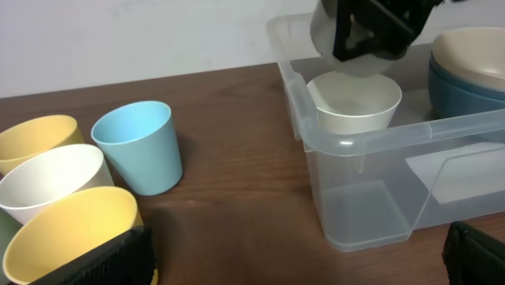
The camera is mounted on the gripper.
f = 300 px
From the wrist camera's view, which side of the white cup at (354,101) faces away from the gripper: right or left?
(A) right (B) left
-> A
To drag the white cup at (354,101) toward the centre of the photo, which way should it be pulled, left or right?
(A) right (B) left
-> B
